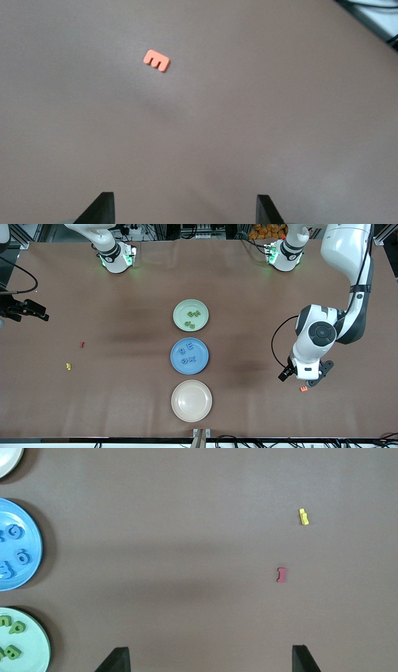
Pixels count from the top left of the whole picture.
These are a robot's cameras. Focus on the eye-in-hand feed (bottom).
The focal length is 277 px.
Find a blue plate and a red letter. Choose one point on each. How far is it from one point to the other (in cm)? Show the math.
Blue plate: pixel (35, 550), depth ≈ 58.3 cm
Red letter: pixel (281, 575), depth ≈ 59.2 cm
Gap across the image ≈ 53.0 cm
Depth gap = 59.2 - 58.3 = 0.9 cm
Total distance = √(gap across the image² + depth gap²) = √(53.0² + 0.9²) = 53.0 cm
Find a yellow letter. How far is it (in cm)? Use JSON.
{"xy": [304, 517], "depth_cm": 56.5}
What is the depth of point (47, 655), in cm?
60.7
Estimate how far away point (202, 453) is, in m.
0.564
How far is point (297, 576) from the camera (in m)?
0.595
